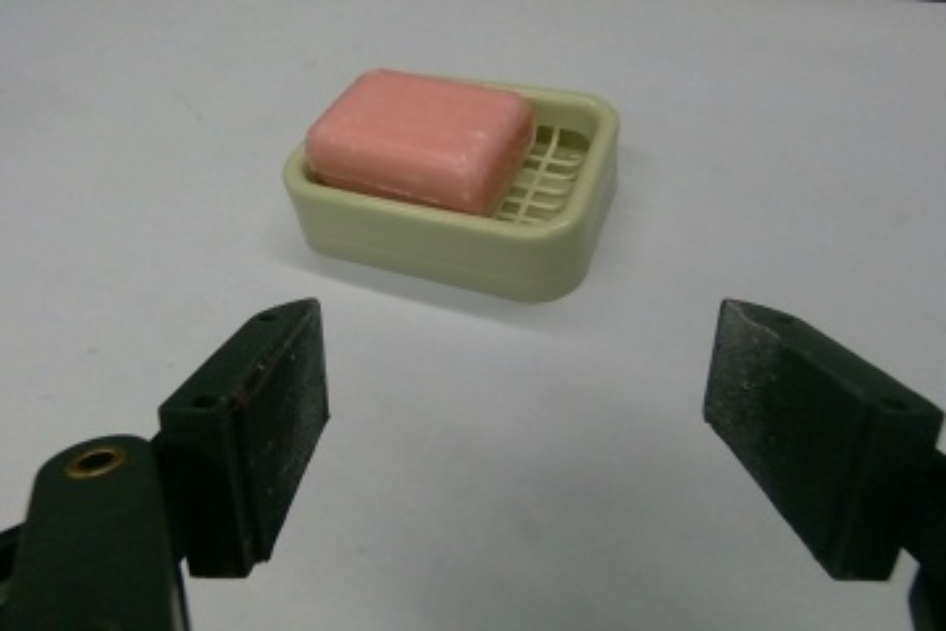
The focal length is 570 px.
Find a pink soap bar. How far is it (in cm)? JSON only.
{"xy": [421, 138], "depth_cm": 20.5}
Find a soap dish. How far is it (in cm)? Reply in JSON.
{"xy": [513, 253], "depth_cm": 19.5}
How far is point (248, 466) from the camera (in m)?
0.072
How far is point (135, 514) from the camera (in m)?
0.057
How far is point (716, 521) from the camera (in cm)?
16.0
